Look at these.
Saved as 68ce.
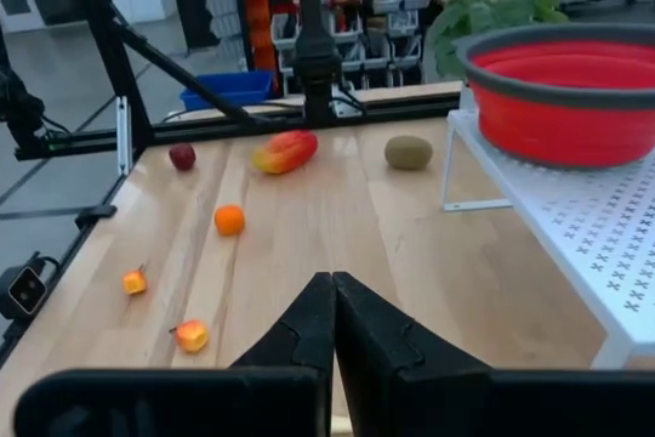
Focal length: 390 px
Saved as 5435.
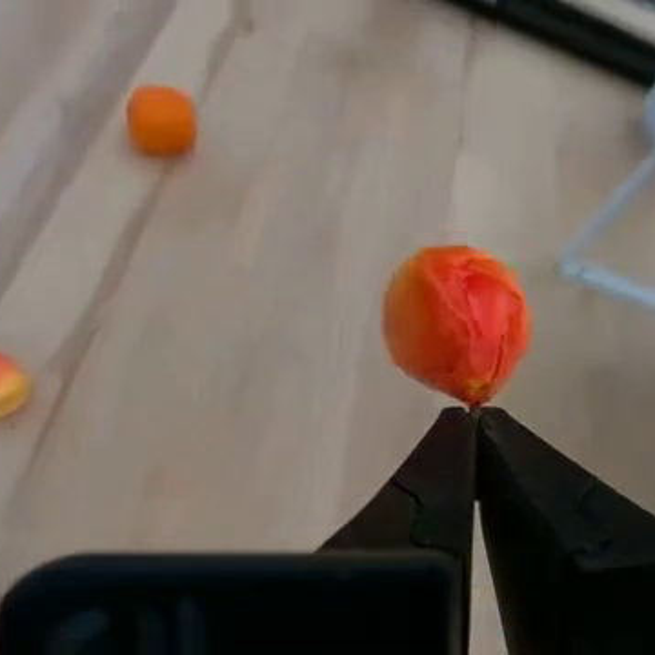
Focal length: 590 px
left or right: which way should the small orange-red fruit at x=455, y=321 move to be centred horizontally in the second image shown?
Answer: Left
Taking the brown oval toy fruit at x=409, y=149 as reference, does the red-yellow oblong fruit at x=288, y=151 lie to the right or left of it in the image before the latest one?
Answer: Left
